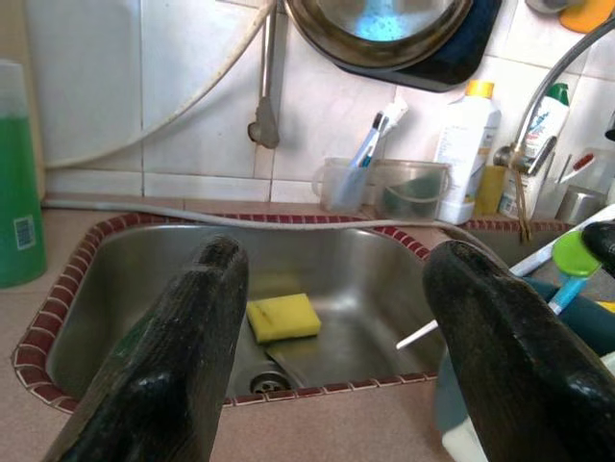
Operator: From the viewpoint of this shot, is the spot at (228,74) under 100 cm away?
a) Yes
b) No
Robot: a)
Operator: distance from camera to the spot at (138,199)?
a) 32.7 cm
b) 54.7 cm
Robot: b)
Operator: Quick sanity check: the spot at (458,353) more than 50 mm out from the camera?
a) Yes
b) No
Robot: a)
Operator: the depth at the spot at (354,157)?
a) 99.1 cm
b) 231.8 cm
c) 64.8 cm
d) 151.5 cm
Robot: c)
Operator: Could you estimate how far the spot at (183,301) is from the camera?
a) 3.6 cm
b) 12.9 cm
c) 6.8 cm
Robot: c)
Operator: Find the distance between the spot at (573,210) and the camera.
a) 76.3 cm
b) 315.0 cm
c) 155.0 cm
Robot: a)
